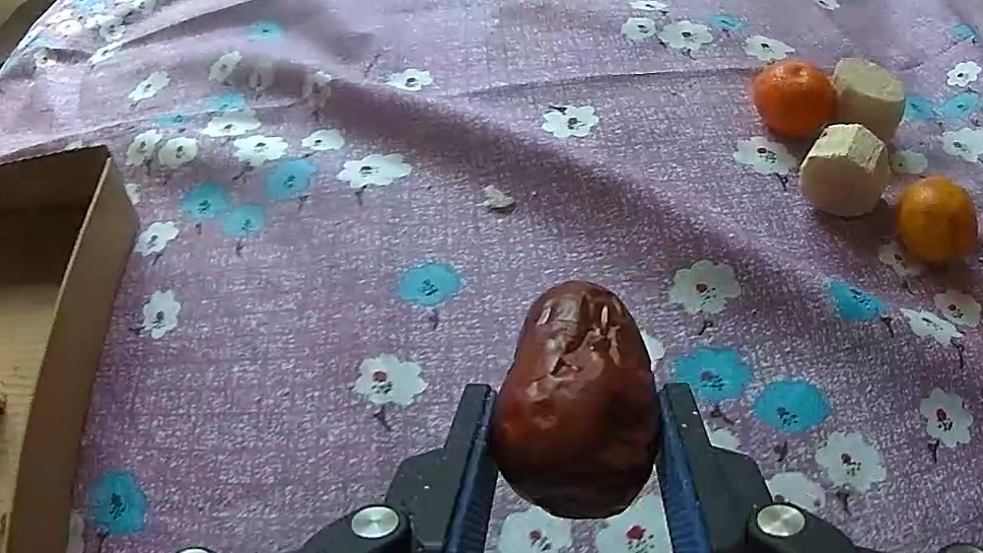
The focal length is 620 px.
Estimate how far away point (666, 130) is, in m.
0.25
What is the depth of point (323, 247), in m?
0.21
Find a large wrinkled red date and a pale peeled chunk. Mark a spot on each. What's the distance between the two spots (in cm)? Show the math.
Large wrinkled red date: at (576, 408), depth ≈ 10.1 cm
Pale peeled chunk: at (846, 165), depth ≈ 20.8 cm
Gap in the image plane ≈ 11.0 cm
Depth gap = 20.8 − 10.1 = 10.7 cm
Distance = √(gap in the image plane² + depth gap²) = √(11.0² + 10.7²) = 15.3 cm
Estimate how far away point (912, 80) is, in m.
0.29
